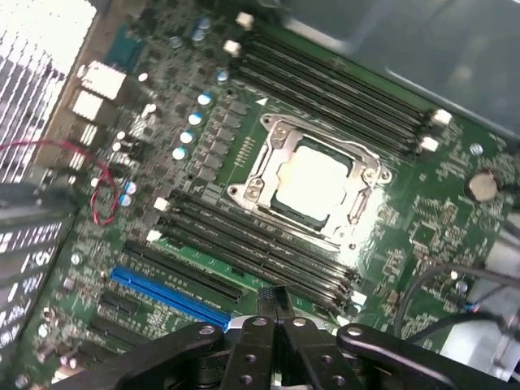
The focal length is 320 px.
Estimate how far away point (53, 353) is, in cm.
22.9
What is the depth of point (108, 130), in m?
0.225
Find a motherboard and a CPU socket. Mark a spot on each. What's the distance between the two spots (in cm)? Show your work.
Motherboard: pixel (271, 164), depth ≈ 22.4 cm
CPU socket: pixel (311, 180), depth ≈ 22.3 cm
Difference across the image ≈ 3.0 cm
Depth difference = 22.4 - 22.3 = 0.1 cm
Total distance = sqrt(difference across the image^2 + depth difference^2) = sqrt(3.0^2 + 0.1^2) = 3.0 cm
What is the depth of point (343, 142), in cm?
22.5
